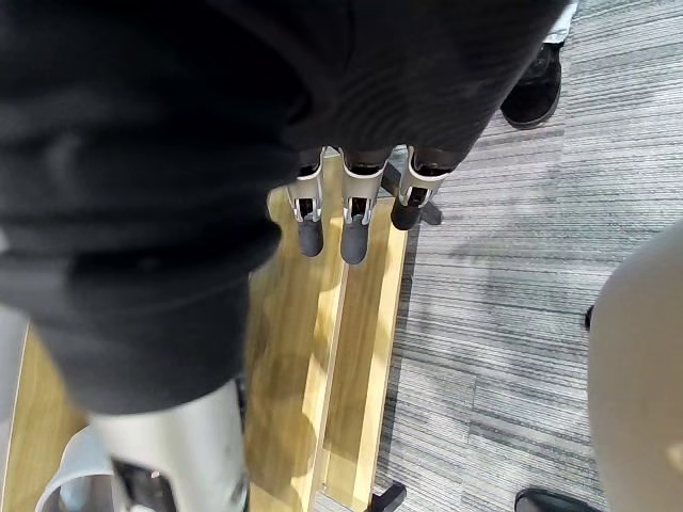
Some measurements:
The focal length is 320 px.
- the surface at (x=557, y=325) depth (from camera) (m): 0.489
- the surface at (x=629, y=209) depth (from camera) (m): 0.456
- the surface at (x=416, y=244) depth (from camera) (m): 0.637
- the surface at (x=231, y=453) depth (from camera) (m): 0.064
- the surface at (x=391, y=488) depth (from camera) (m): 0.578
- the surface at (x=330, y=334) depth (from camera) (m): 0.408
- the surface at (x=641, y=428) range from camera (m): 0.117
